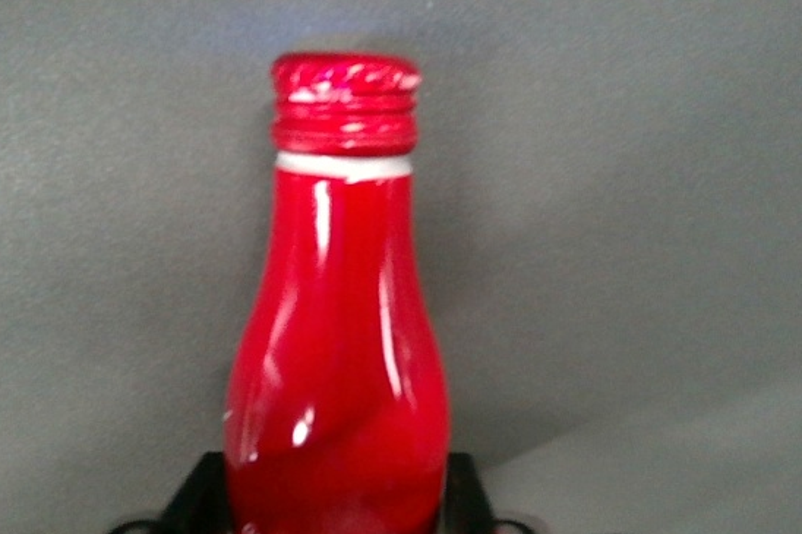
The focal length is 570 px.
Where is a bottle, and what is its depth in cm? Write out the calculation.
Location: (337, 416)
Opposite edges: (242, 343), (435, 343)
Size in pixels = 435 - 242 = 193 px
True size ≈ 4.3 cm
Depth = focal length * true size / size in pixels = 570 * 4.3 / 193 = 12.7 cm
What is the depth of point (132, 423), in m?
0.15
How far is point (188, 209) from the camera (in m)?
0.13
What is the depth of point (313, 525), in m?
0.12
